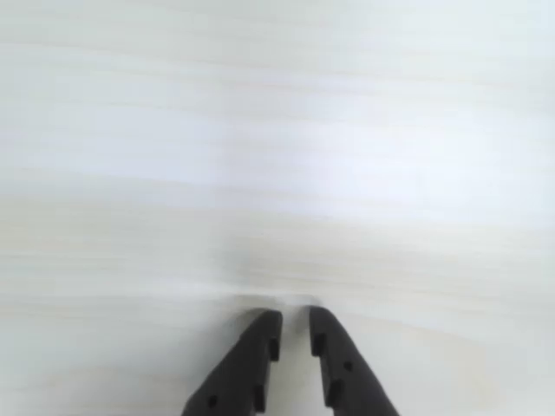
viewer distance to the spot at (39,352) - 11.3 cm
